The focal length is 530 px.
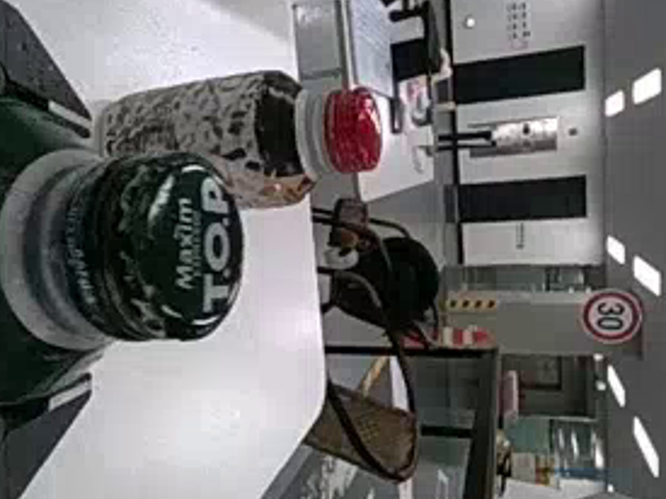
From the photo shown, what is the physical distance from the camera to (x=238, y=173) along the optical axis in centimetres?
23.3

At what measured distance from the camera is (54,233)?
0.10 metres

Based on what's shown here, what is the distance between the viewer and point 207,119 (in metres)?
0.23

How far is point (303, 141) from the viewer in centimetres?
22.9

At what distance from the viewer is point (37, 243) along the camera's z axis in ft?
0.33

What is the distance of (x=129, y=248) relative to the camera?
0.10 meters

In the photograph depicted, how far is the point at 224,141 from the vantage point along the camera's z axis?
0.23 metres
